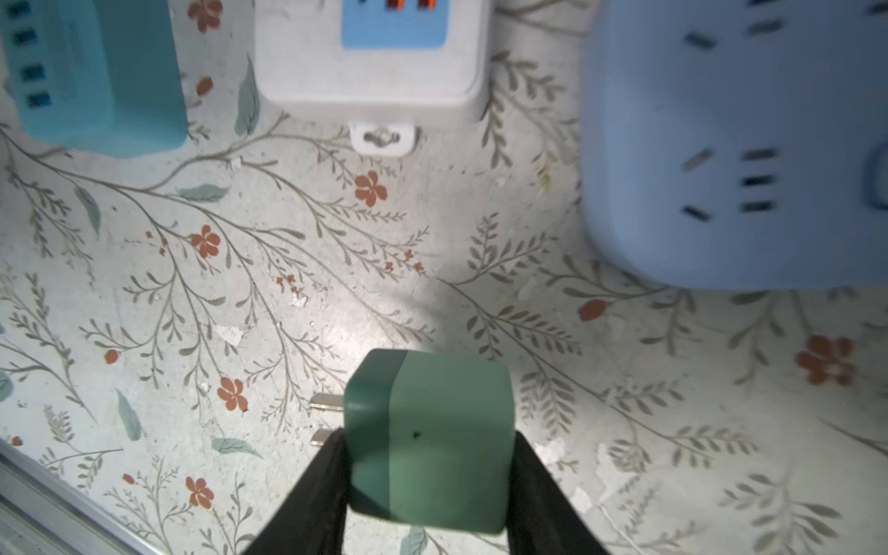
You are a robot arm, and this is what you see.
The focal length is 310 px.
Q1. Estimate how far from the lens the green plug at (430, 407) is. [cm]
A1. 7.8

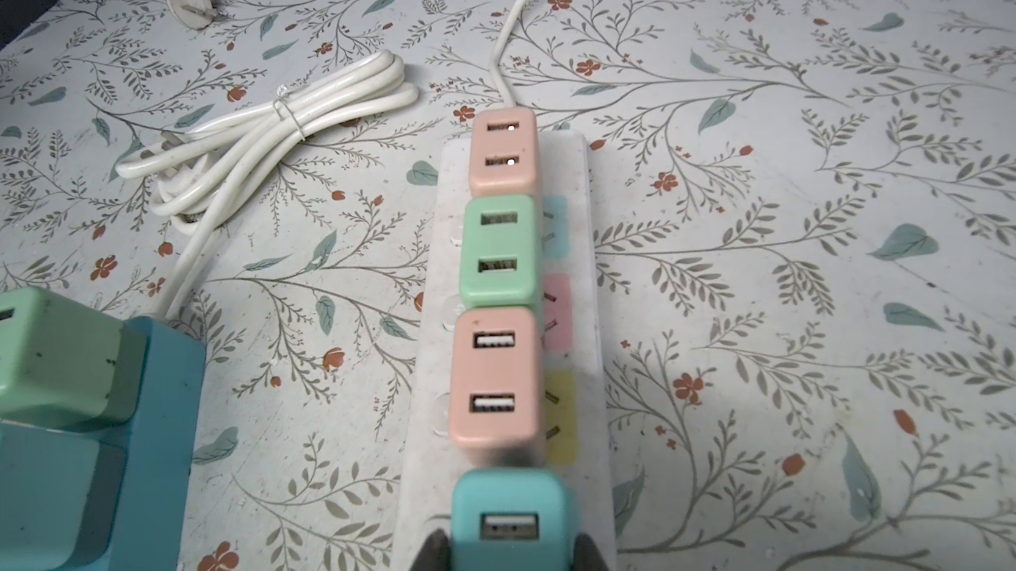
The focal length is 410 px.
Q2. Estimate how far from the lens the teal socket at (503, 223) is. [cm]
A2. 14.0

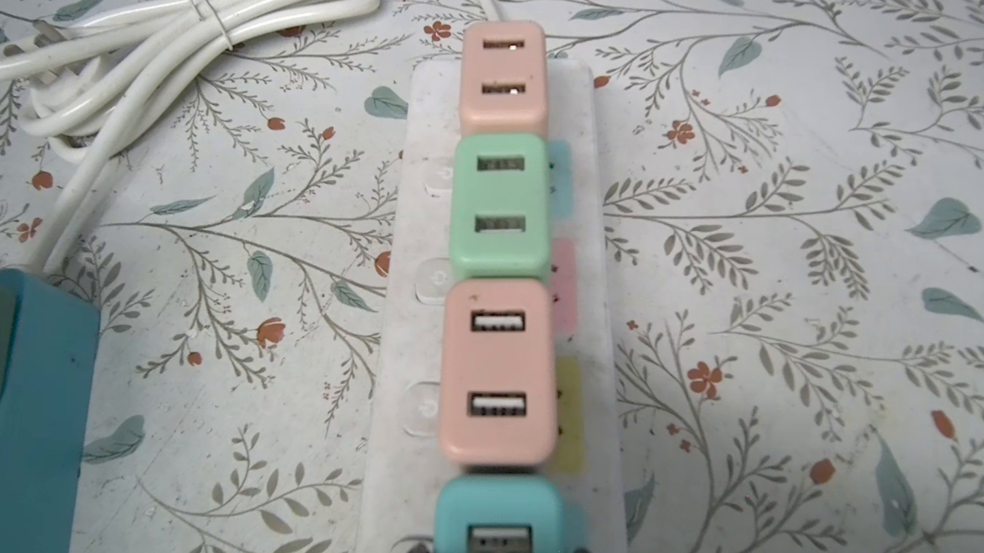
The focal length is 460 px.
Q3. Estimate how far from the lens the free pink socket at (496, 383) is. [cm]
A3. 10.0

